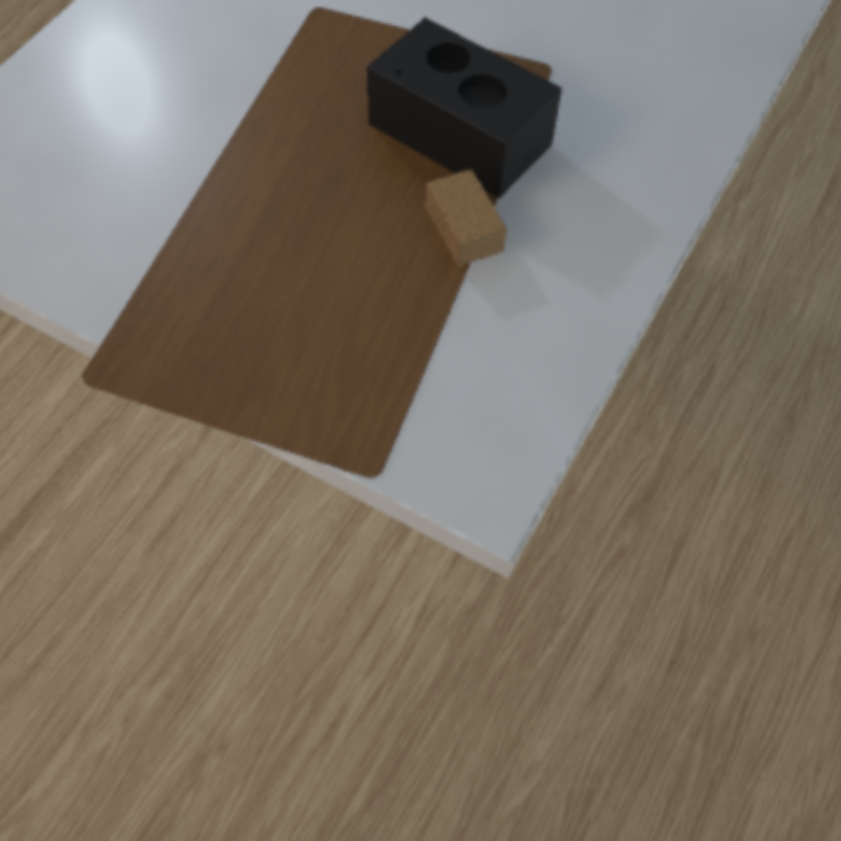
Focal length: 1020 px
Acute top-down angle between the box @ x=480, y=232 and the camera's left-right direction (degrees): 67
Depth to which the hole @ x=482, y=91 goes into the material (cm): 1.1
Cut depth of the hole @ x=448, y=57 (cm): 1.6
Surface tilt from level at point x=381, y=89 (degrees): 89
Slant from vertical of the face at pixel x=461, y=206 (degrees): 90
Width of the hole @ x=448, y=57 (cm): 3.5
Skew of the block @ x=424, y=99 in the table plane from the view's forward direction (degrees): 54
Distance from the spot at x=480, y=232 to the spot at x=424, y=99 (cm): 11.4
